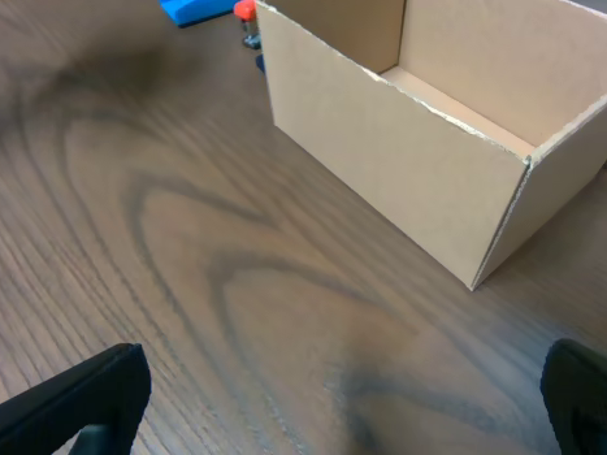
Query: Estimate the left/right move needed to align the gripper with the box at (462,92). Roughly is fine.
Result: right 4 in
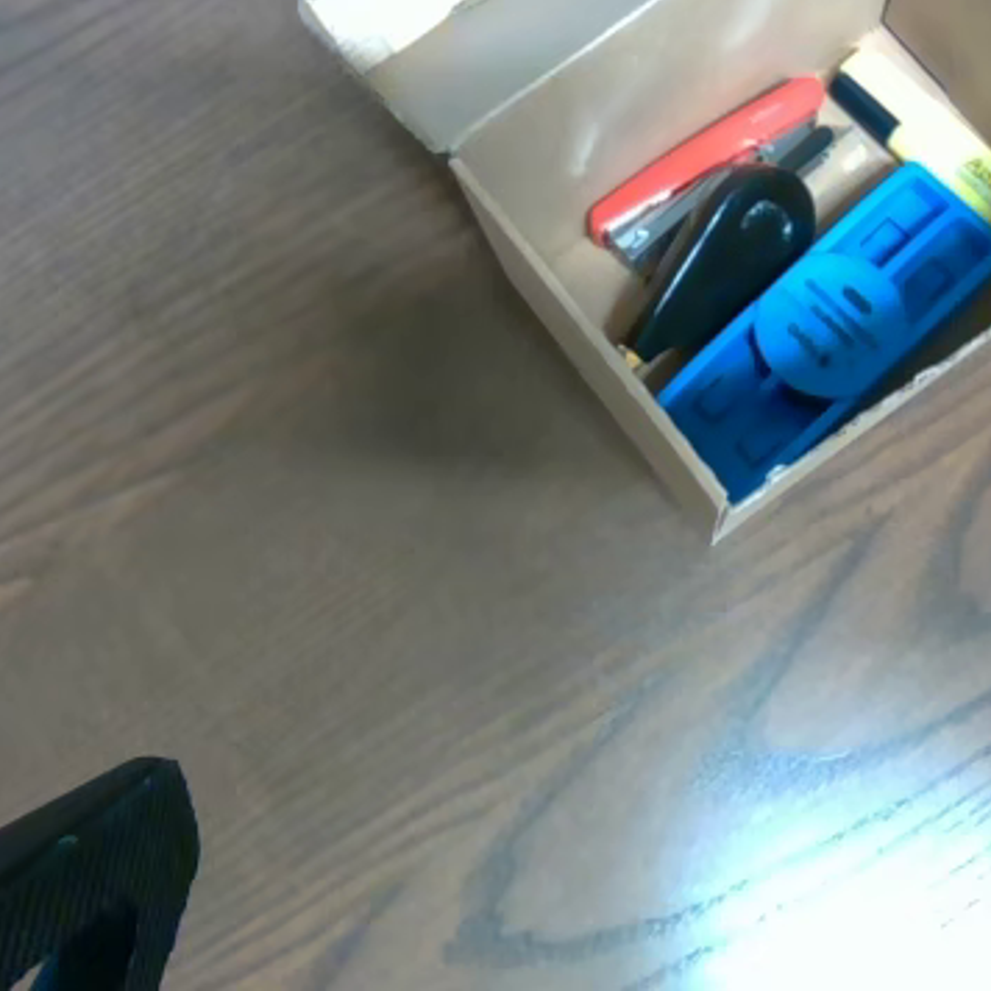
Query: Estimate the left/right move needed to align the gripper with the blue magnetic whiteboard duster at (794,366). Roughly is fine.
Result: right 3 in
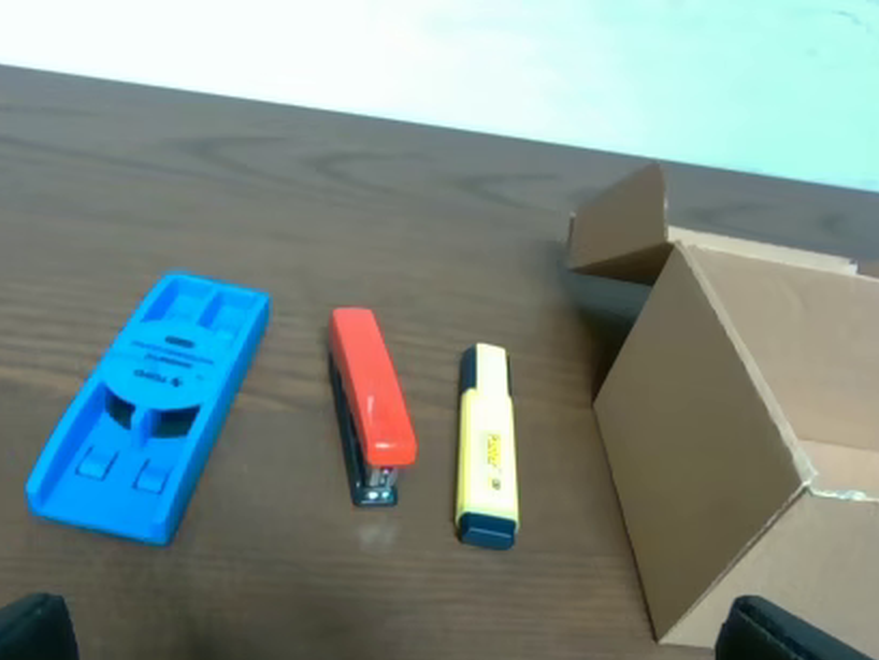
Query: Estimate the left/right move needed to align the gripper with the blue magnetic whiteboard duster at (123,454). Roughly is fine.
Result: left 4 in
